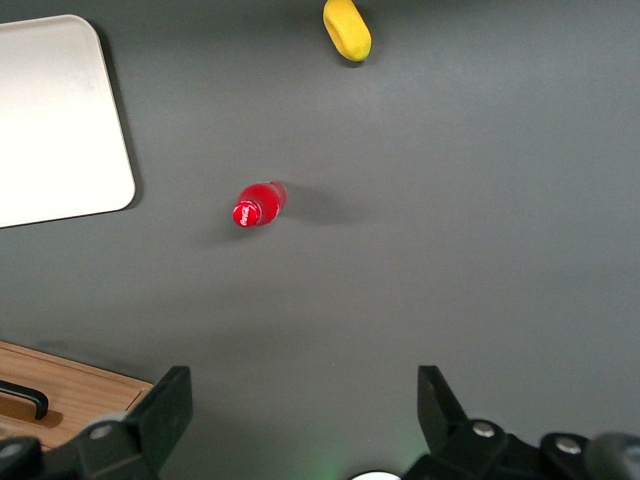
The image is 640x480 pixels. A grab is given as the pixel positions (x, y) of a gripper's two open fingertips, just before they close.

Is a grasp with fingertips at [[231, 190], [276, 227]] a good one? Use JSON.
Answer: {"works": true}

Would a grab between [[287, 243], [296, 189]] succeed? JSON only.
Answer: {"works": false, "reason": "misses"}

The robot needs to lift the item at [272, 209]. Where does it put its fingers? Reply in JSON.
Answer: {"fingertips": [[224, 198], [283, 217]]}

